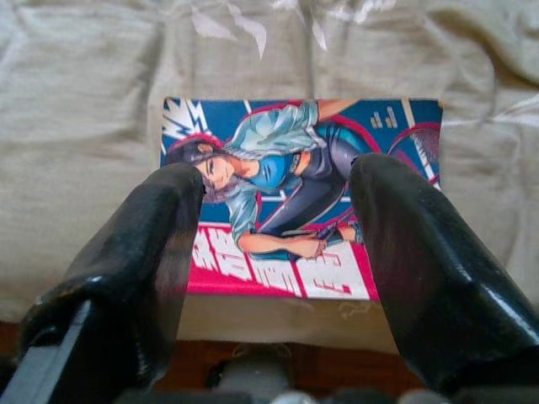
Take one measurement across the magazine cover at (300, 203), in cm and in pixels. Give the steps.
True span ≈ 14.3 cm
Opposite edges: (300, 296), (301, 100)
Apparent span = √((301 − 300)² + (296 − 100)²) = 196 px
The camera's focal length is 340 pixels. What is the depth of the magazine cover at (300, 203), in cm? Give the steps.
Depth = focal length × true span ÷ apparent span = 340 × 14.3 ÷ 196 = 24.8 cm
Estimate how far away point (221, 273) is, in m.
0.240
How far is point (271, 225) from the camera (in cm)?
24.1
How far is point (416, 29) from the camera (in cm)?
25.7
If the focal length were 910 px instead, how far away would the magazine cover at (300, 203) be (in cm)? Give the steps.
Depth = focal length × true span ÷ apparent span = 910 × 14.3 ÷ 196 = 66.4 cm
